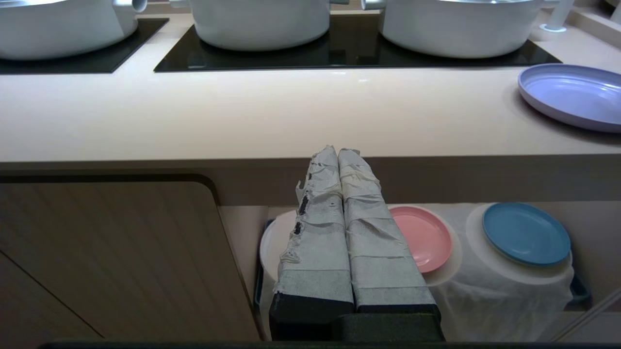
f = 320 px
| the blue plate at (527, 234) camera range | 81 centimeters. |
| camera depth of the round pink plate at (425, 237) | 81 centimeters. |
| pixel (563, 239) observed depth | 78 centimeters. |
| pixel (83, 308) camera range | 70 centimeters. |
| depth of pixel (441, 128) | 45 centimeters. |
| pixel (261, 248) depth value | 80 centimeters. |
